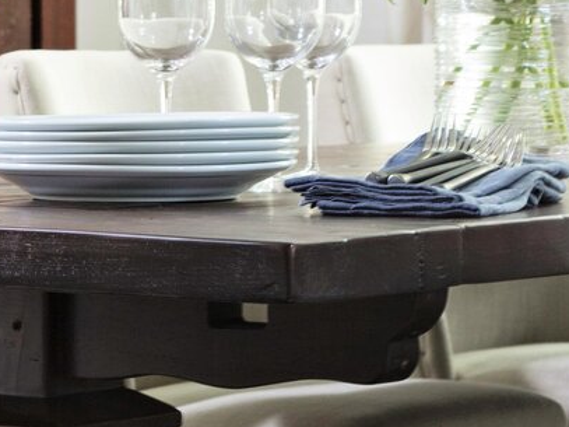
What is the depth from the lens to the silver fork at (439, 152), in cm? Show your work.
Edges: (371, 178), (527, 149)
Actual span across the line of sight: about 14.8 cm
Span in the image = sqrt((527 - 371)^2 + (178 - 149)^2) = 159 px
Focal length: about 2850 px
Depth = focal length * actual span / span in the image = 2850 * 14.8 / 159 = 265.3 cm
